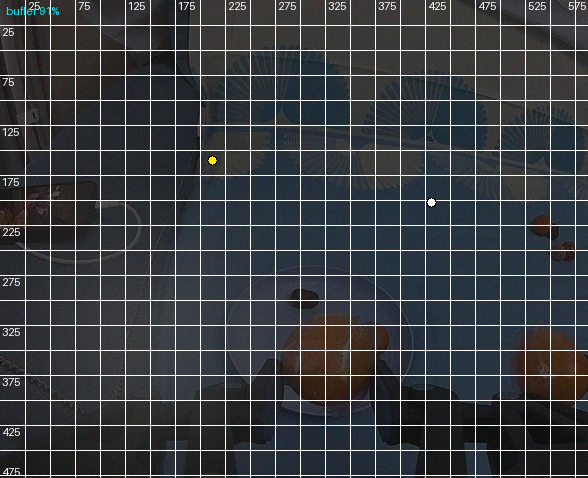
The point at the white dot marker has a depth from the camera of 651mm.
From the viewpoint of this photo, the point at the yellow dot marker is 715mm away.
